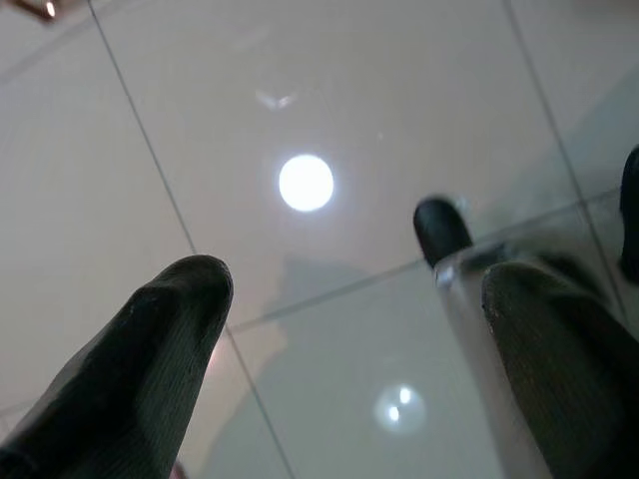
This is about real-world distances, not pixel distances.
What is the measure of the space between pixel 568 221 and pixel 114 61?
73.3cm

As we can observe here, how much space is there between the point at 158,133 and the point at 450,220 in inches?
18.86

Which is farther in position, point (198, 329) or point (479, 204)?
point (479, 204)

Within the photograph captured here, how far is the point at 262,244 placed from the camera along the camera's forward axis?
2.106 feet

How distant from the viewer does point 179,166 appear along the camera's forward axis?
65.5 centimetres

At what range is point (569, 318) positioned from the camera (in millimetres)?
70

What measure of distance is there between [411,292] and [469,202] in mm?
154

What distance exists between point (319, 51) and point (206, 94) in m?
0.187

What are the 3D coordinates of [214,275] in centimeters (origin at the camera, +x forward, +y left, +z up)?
(8.9, 2.4, -0.8)

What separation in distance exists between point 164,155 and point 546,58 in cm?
58.0

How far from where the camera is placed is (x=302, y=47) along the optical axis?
578 millimetres

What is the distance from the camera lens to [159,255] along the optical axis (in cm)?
68.9

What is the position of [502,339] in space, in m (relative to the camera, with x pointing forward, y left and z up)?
(0.095, -0.042, -0.023)

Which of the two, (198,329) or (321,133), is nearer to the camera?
(198,329)

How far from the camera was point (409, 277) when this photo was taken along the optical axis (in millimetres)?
595

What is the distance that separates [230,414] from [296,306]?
0.254 metres

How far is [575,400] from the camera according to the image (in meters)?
0.067

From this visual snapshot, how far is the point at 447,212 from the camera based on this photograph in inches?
22.33

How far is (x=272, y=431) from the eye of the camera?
707 mm

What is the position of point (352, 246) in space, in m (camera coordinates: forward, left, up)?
(0.612, -0.045, -0.010)
